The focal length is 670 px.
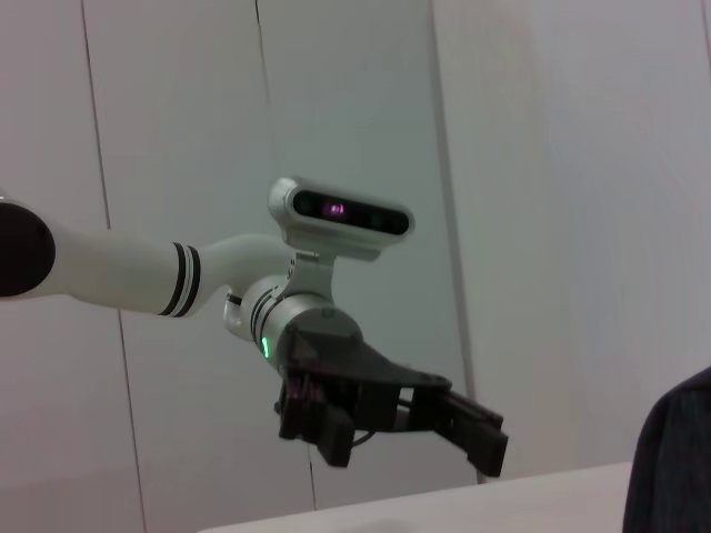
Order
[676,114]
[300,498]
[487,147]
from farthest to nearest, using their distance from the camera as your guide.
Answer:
[300,498] → [487,147] → [676,114]

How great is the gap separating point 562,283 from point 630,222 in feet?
0.720

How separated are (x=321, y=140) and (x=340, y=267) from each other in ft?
0.966

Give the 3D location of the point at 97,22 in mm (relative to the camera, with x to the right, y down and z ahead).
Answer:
(-585, -544, 1494)

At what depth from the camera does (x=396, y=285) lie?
61.55 inches

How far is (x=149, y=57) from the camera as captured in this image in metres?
1.509

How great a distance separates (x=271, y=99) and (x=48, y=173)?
52.1 centimetres

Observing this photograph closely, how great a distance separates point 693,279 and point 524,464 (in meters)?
0.671

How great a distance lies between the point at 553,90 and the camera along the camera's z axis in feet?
3.364

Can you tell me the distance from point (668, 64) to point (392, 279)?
88.3cm

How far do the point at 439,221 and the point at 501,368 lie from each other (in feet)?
1.242

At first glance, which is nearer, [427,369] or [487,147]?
[487,147]

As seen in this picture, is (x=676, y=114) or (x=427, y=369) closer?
(x=676, y=114)

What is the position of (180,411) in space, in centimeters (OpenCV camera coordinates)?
(-41.8, 32.5, 154.8)

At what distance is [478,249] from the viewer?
143.5 cm

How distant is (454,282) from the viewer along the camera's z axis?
5.145 feet

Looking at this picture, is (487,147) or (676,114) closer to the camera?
(676,114)

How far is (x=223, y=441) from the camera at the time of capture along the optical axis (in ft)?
5.105

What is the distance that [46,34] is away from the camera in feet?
4.879

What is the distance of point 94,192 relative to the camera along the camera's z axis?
4.982 ft

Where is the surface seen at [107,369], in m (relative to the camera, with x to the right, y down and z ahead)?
(-0.579, 0.225, 1.533)

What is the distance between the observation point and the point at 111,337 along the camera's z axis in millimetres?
1533

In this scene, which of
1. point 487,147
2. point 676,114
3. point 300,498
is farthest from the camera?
point 300,498
